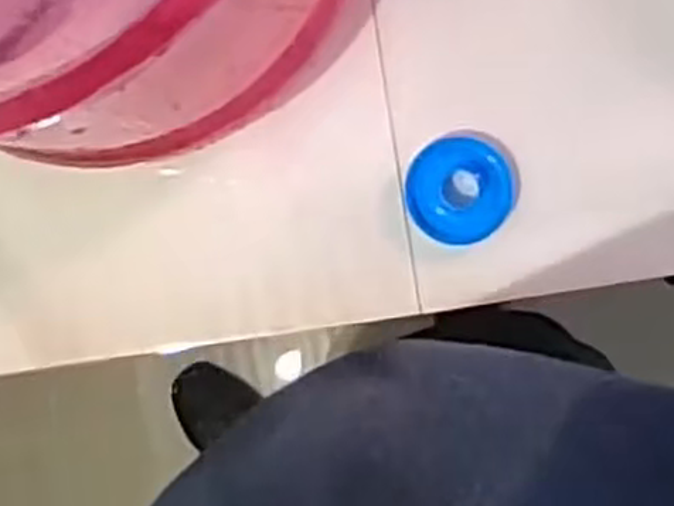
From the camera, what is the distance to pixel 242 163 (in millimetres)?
546

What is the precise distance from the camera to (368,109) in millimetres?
534

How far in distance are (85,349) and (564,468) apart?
0.30 metres

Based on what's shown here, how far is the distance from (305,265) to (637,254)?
179 mm

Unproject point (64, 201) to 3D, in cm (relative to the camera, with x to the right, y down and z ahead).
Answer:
(-14.1, -2.8, 55.0)

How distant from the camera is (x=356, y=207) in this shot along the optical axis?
540 millimetres

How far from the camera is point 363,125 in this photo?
53.6 centimetres

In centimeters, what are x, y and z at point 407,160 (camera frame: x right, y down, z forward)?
(3.7, -4.9, 53.2)

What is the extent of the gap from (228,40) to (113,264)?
0.480ft

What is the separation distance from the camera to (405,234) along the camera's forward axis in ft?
1.75

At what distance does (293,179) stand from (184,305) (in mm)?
88

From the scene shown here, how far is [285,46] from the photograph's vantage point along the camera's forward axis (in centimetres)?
48.3

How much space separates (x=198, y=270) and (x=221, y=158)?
0.198 feet

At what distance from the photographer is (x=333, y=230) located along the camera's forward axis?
1.783 feet

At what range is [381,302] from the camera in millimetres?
538

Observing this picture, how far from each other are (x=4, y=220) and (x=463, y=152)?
244 millimetres

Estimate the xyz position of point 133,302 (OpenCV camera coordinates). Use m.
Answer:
(-0.105, 0.025, 0.551)

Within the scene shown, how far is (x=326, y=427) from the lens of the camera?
46.7 centimetres
